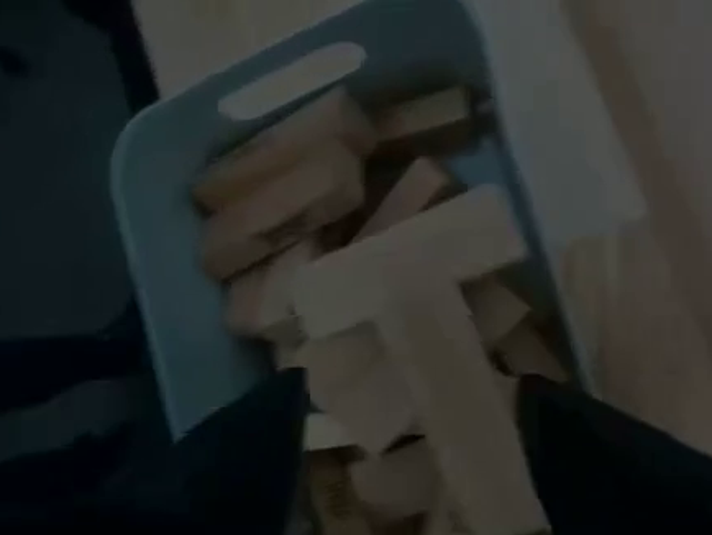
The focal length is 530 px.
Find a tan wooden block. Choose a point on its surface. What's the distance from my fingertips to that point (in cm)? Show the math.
Where the fingertips would meet: at (419, 390), depth ~ 10.9 cm
Tan wooden block: at (332, 120), depth ~ 20.0 cm
Ahead = object depth - fingertip depth = 20.0 - 10.9 = 9.1 cm
Right of the fingertips ~ -2.4 cm
Down from the fingertips ~ -8.6 cm
Straight-line distance = sqrt(ahead**2 + right**2 + down**2) = sqrt(9.1**2 + (-2.4)**2 + (-8.6)**2) = 12.7 cm
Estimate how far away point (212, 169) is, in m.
0.217
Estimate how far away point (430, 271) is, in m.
0.180
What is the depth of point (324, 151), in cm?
20.1
